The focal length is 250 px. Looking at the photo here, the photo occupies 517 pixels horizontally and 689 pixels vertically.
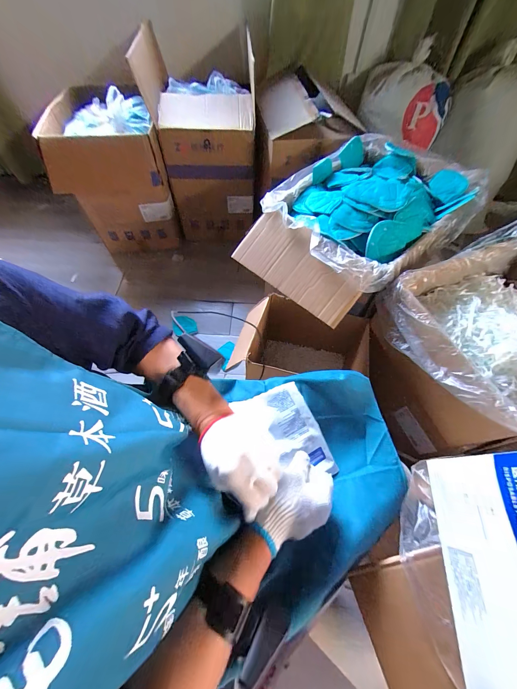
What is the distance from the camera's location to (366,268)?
2.098 ft

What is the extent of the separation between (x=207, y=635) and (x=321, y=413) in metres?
0.346

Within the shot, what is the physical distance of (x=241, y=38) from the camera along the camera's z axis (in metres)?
0.859

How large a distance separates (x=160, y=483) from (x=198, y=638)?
0.147 metres

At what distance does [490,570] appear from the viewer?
0.288m

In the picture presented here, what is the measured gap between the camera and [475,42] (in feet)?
4.056

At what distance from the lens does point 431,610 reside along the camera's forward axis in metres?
0.350

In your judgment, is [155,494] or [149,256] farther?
[149,256]

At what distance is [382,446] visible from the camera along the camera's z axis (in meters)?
0.491

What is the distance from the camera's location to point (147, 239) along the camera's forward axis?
1333 mm

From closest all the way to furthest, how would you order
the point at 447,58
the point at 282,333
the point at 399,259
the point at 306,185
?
the point at 399,259
the point at 306,185
the point at 282,333
the point at 447,58

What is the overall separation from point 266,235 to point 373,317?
0.405m

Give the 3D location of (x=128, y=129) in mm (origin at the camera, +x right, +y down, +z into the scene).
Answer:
(-554, -916, 1065)

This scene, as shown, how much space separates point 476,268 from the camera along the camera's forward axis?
0.758 m

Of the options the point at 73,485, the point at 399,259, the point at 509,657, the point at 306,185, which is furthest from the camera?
the point at 306,185

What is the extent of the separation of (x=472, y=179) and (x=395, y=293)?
61.1 cm

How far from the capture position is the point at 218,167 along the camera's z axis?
1.104 metres

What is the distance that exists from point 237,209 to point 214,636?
1452 mm

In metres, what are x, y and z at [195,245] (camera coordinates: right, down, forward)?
(-0.351, -0.557, 1.402)

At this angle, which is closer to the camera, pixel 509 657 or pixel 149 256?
pixel 509 657

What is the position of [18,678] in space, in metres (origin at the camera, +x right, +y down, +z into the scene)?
(-0.117, 0.163, 0.122)

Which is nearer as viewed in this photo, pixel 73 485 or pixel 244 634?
pixel 73 485

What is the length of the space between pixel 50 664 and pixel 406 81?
76.05 inches
